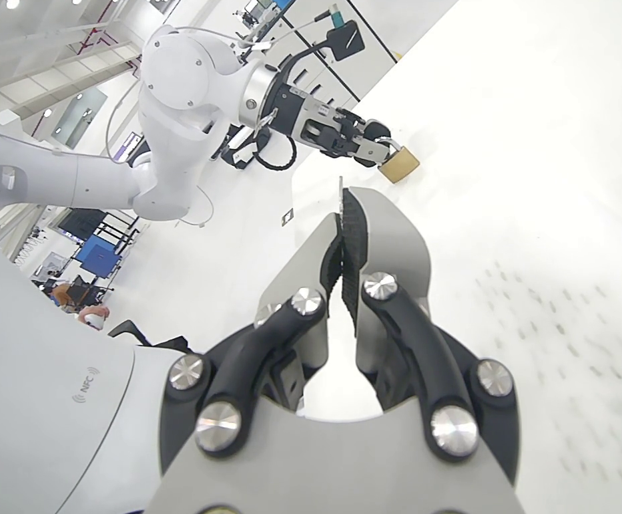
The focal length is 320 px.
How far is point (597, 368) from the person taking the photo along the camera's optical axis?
174 millimetres

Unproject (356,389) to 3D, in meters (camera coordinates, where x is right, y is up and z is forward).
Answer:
(0.042, -0.118, 0.305)

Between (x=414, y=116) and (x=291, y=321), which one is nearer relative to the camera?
(x=291, y=321)

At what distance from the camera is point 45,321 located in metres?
0.363

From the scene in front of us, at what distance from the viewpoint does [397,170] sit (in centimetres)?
39.3

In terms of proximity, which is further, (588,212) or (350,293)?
(588,212)

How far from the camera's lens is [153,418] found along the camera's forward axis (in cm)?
38.6

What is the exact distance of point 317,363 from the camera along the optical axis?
0.096 m

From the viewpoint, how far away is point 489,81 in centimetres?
35.9

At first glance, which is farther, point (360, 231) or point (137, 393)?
point (137, 393)

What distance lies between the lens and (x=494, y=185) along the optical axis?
285 millimetres

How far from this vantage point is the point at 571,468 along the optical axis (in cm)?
16.5

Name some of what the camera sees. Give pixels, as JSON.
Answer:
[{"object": "key", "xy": [342, 187]}]

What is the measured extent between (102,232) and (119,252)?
427 mm

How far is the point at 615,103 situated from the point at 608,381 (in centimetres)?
21.8

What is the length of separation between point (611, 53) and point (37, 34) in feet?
20.401

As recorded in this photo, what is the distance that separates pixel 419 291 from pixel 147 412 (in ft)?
1.301

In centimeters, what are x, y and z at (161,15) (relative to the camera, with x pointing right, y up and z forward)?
(-249.2, 398.0, 474.1)
